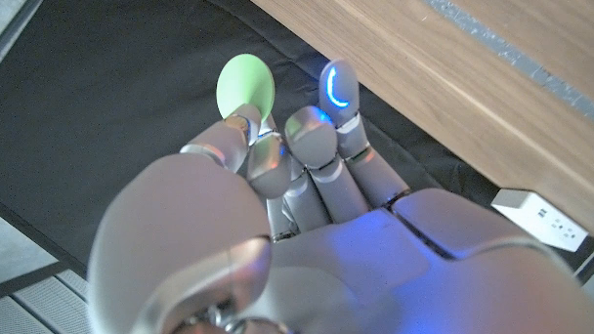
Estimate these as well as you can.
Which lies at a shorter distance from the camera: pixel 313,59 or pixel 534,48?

pixel 534,48

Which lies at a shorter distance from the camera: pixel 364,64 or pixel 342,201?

pixel 342,201

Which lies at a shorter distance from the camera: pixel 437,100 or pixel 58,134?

pixel 437,100

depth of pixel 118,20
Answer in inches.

21.8

